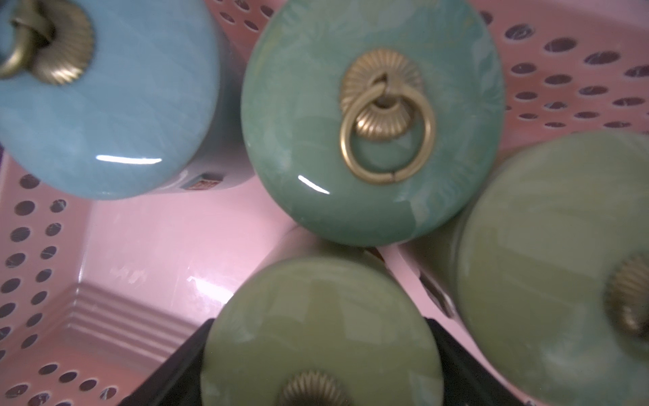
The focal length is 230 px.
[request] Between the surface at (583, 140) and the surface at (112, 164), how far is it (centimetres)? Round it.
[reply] 14cm
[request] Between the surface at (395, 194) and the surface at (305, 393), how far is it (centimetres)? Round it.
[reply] 6cm
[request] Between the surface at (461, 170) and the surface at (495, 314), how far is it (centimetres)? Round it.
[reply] 4cm
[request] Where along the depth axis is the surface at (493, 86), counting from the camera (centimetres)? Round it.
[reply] 6cm
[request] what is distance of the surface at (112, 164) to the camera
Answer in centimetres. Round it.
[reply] 7cm
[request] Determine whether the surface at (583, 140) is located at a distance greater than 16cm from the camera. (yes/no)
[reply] no
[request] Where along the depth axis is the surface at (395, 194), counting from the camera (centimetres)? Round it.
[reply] 6cm
